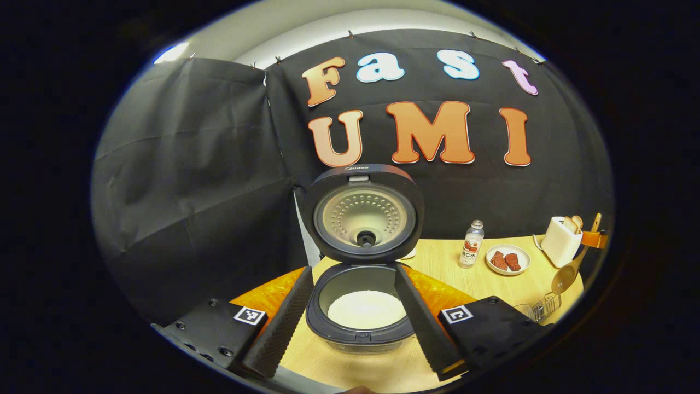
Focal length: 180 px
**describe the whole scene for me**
a fisheye view shows two gripper fingers with black and orange parts reaching toward a rice cooker on a light wooden table. to the right there's a bottle, a plate with some reddish-brown food, and a white holder with utensils. black cloth hangs behind it all, with big colourful letters spelling "fast umi".

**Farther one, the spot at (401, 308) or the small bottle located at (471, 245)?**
the small bottle located at (471, 245)

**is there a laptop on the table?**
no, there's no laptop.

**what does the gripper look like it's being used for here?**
it seems to be doing something with an open rice cooker, maybe opening or closing it.

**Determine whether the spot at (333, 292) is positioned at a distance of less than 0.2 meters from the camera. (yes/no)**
no

